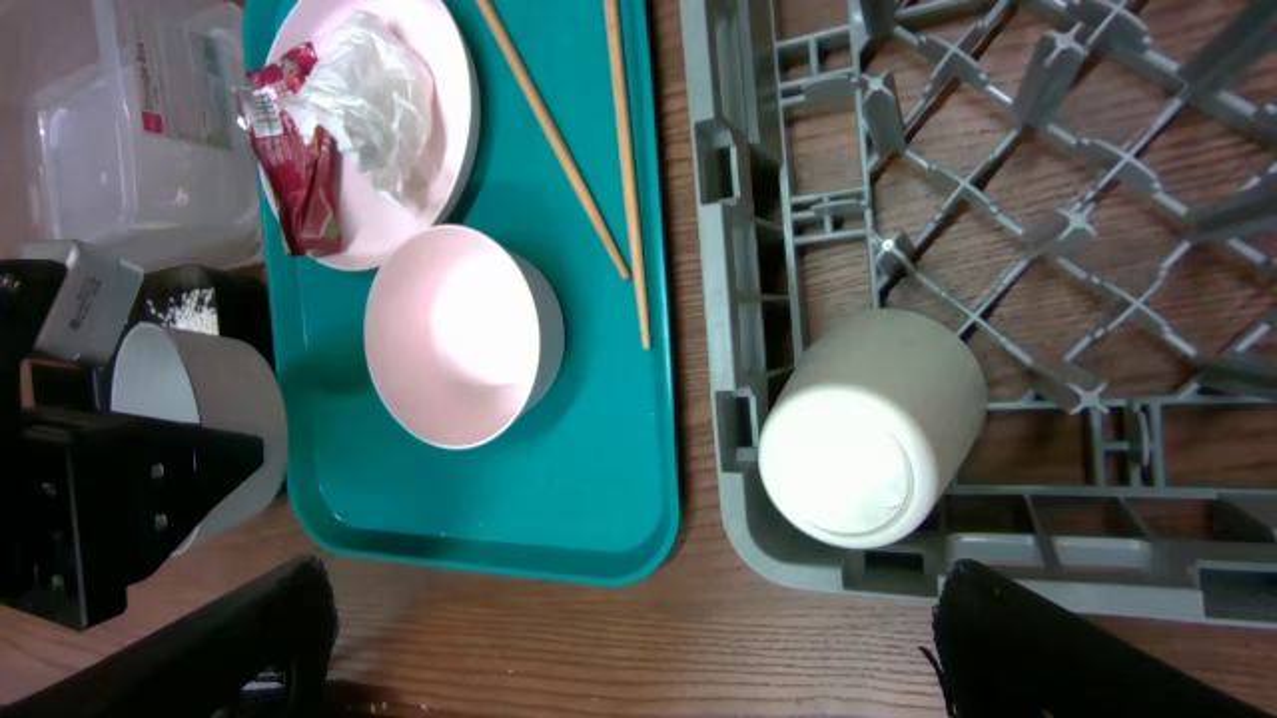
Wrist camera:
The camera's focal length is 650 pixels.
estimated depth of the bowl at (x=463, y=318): 15.3 inches
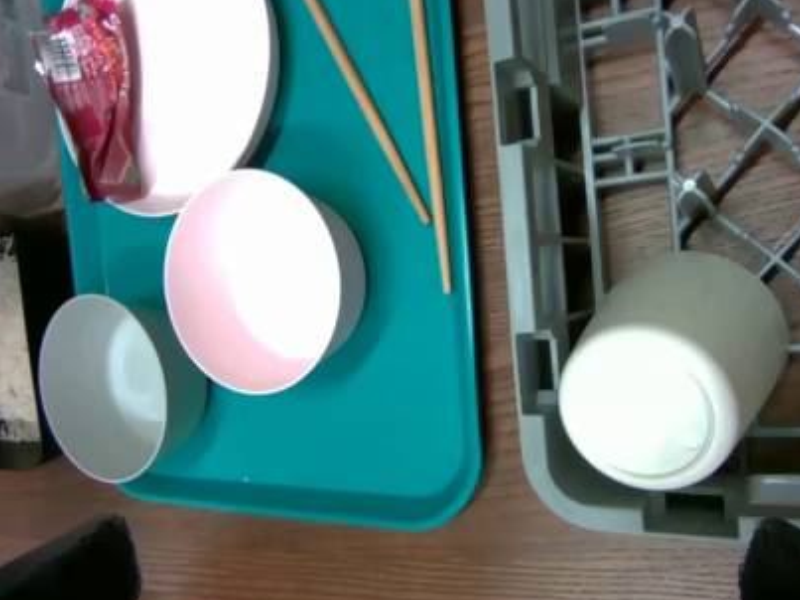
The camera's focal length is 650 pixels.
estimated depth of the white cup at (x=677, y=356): 7.6 inches
